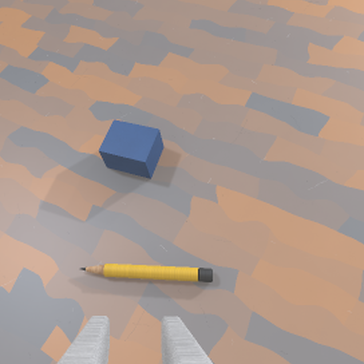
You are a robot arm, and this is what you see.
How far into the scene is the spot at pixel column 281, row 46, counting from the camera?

around 452 mm

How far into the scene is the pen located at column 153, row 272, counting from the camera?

around 343 mm

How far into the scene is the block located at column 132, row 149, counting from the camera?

around 375 mm

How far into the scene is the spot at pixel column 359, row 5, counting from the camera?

around 467 mm

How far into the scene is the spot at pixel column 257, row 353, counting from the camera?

around 321 mm

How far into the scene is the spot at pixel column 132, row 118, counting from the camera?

around 429 mm

